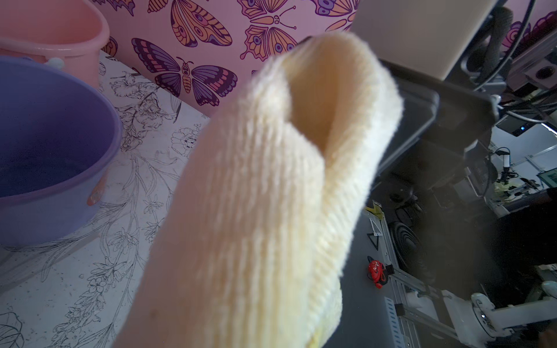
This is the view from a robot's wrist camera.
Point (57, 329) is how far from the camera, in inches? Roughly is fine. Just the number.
11
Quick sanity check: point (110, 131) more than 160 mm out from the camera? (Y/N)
Y
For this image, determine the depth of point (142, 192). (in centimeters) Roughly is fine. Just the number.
42
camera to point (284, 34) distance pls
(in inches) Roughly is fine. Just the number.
20
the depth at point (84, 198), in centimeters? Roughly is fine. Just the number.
27
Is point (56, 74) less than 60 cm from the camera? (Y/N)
Y
